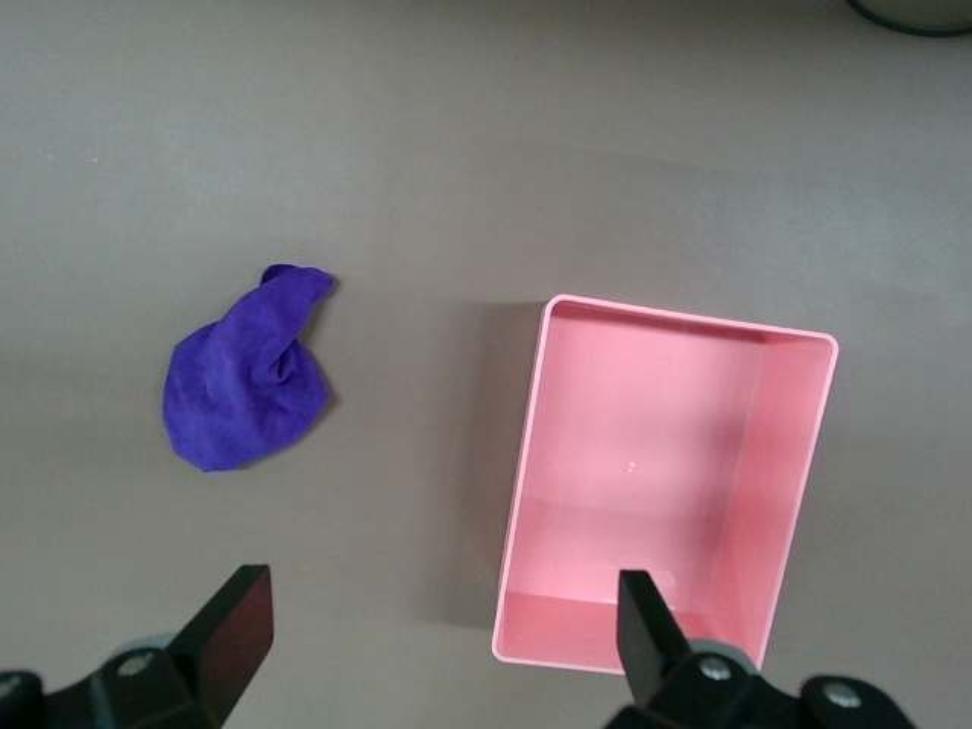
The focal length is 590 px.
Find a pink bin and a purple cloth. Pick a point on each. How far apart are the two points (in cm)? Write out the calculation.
Pink bin: at (673, 424), depth ≈ 58.0 cm
Purple cloth: at (245, 391), depth ≈ 52.8 cm
Offset in the image plane ≈ 40.3 cm
Depth offset = 58.0 − 52.8 = 5.2 cm
Total distance = √(offset in the image plane² + depth offset²) = √(40.3² + 5.2²) = 40.6 cm
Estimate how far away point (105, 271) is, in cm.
54.4
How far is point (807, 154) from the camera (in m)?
0.543
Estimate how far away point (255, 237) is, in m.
0.543
